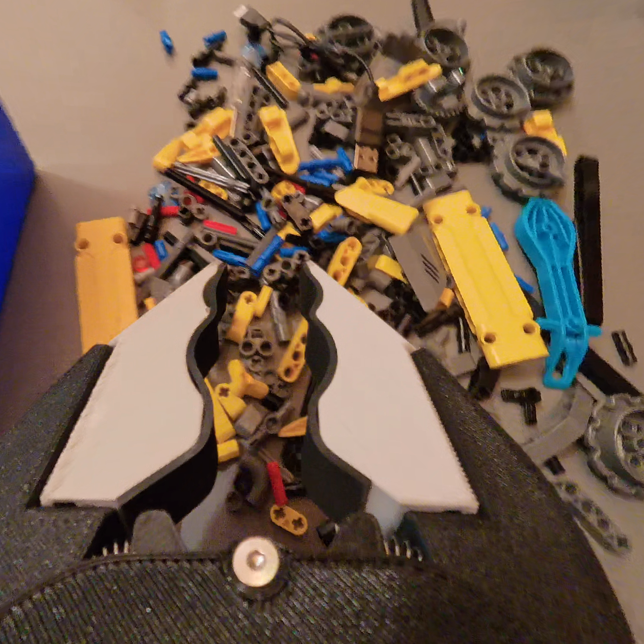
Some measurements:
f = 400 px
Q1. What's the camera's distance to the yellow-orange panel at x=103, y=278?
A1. The camera is 16.5 centimetres from the yellow-orange panel at x=103, y=278.

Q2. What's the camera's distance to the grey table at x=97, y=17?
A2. The camera is 22.0 centimetres from the grey table at x=97, y=17.

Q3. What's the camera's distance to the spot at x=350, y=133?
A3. The camera is 21.2 centimetres from the spot at x=350, y=133.

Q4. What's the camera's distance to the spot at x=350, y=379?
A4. The camera is 8.9 centimetres from the spot at x=350, y=379.

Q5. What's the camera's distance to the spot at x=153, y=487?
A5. The camera is 6.2 centimetres from the spot at x=153, y=487.

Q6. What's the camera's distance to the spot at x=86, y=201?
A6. The camera is 18.3 centimetres from the spot at x=86, y=201.

